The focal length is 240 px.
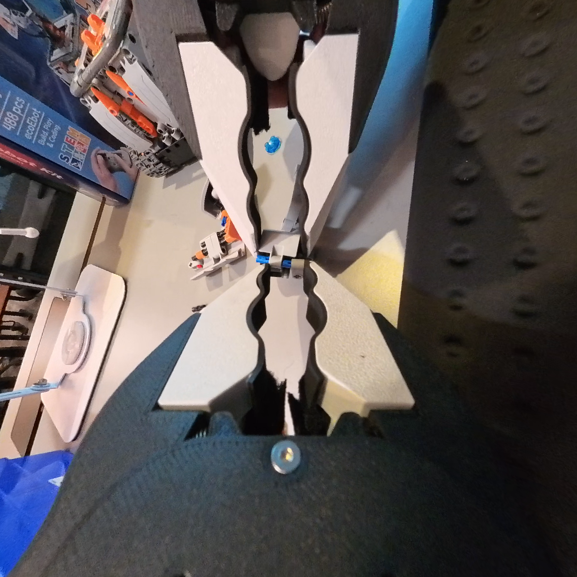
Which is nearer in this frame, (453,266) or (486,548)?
(486,548)

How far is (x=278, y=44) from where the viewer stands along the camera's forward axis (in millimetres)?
107

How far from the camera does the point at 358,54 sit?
0.310 ft

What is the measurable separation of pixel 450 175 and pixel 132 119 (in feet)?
1.003

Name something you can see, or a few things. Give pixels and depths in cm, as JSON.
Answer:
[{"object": "small grey-and-orange subassembly", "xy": [215, 253], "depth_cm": 22.8}, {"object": "printed kit box", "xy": [62, 146], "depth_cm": 30.4}]

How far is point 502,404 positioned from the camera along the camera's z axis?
0.099 metres

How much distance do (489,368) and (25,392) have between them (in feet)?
1.667

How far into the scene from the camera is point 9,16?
25.9 cm

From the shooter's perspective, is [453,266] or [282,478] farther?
[453,266]

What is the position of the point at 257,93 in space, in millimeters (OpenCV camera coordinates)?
(-16, -98, 122)

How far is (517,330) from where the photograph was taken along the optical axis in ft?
0.334

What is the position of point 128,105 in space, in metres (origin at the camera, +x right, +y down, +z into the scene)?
(-0.158, -0.180, 0.239)

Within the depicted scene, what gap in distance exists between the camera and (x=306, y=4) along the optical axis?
0.086m

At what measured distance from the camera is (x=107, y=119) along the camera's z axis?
0.783 ft

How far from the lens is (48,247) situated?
1153 millimetres

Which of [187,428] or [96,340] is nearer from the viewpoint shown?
[187,428]

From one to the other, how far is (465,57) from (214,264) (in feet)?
0.700

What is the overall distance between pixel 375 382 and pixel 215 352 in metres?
0.049
